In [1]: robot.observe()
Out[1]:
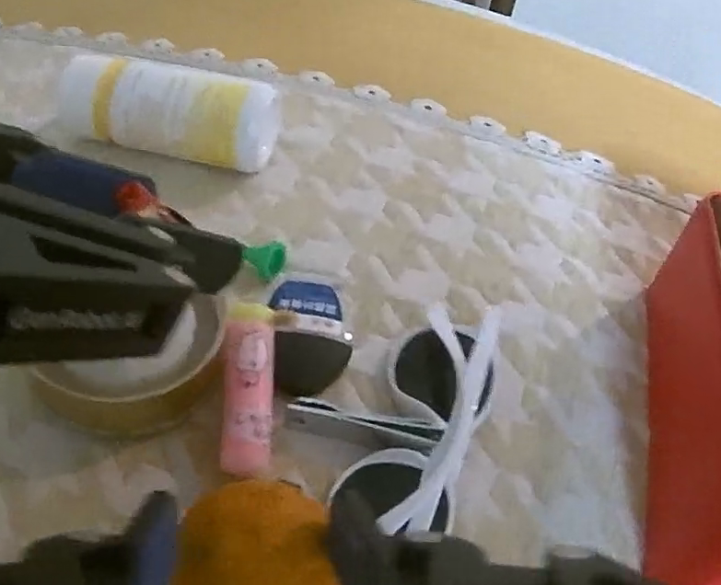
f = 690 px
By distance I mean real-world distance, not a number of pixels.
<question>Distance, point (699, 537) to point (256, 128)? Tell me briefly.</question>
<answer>Approximately 24.5 centimeters.</answer>
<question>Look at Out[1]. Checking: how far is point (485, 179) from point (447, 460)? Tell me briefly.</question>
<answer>Approximately 19.0 centimeters.</answer>
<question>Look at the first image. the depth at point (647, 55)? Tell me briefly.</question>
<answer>Maybe 114.4 centimeters.</answer>
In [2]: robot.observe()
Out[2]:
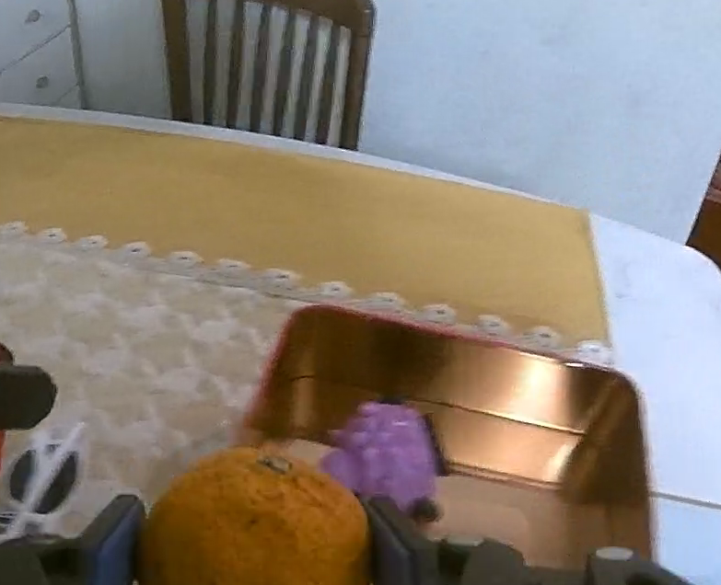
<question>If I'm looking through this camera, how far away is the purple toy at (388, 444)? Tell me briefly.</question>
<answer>Roughly 29.2 centimeters.</answer>
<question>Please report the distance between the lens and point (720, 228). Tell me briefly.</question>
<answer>Somewhere near 214.4 centimeters.</answer>
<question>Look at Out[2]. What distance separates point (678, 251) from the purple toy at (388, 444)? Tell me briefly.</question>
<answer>It's about 38.1 centimeters.</answer>
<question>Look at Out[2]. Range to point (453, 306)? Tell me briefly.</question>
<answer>I'd say 45.0 centimeters.</answer>
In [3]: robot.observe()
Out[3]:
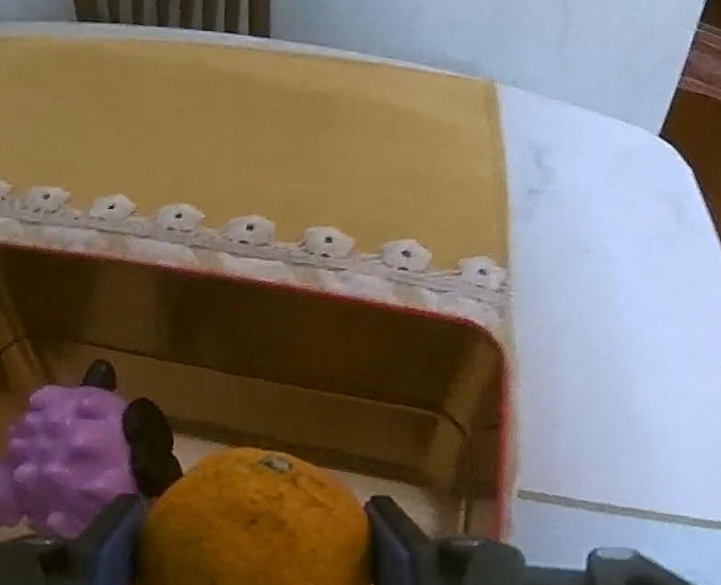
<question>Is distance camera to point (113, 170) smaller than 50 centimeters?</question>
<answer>yes</answer>
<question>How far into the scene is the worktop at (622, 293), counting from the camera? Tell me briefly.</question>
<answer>Looks like 31.3 centimeters.</answer>
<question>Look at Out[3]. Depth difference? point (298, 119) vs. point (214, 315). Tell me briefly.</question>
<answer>Point (298, 119) sits 15.4 centimeters further back.</answer>
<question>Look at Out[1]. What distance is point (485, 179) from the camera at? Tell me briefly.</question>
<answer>The depth is 36.0 centimeters.</answer>
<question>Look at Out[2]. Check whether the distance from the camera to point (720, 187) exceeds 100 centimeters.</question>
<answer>yes</answer>
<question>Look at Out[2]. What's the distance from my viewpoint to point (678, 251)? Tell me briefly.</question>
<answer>54.6 centimeters.</answer>
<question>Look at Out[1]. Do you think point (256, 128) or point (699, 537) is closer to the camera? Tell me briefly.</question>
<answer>Pretty sure it's point (699, 537).</answer>
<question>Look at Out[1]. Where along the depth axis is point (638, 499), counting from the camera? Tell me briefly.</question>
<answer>Roughly 24.2 centimeters.</answer>
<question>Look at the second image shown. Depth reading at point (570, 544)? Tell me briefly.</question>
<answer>32.2 centimeters from the camera.</answer>
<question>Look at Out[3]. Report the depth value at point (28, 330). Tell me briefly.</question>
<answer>23.5 centimeters from the camera.</answer>
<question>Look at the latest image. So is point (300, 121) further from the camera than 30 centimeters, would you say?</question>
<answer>yes</answer>
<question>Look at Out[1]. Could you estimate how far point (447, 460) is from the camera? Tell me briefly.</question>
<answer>About 21.3 centimeters from the camera.</answer>
